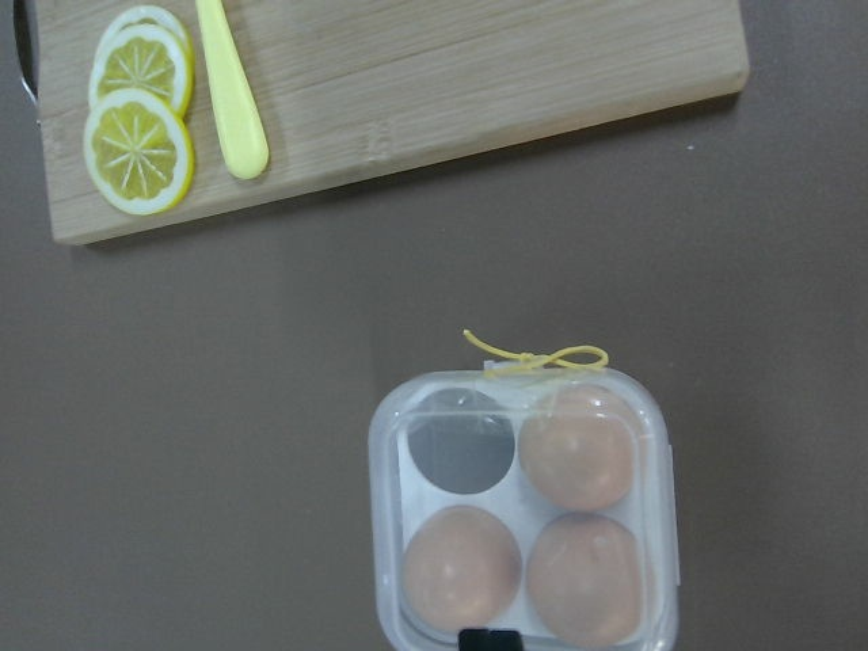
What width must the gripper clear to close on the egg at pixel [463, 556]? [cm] 4.4 centimeters
